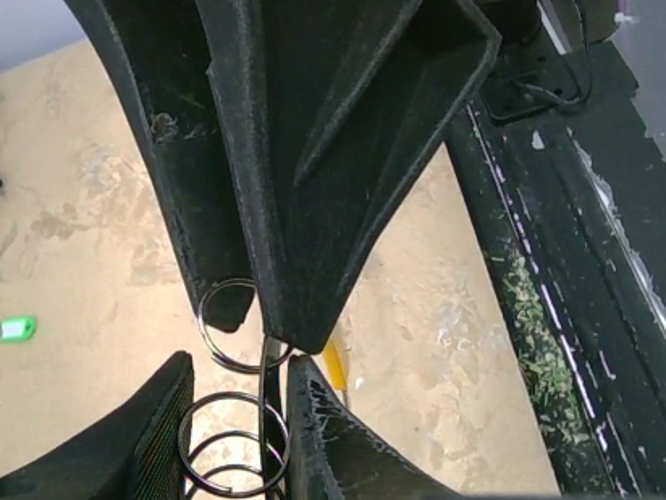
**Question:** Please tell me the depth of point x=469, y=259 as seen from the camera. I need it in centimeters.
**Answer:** 48.4 cm

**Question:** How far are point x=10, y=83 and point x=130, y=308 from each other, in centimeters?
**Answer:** 42.2 cm

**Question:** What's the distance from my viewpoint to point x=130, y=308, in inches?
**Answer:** 21.2 in

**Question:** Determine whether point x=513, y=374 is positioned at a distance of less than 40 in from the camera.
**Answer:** Yep

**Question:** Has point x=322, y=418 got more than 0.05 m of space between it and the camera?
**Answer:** Yep

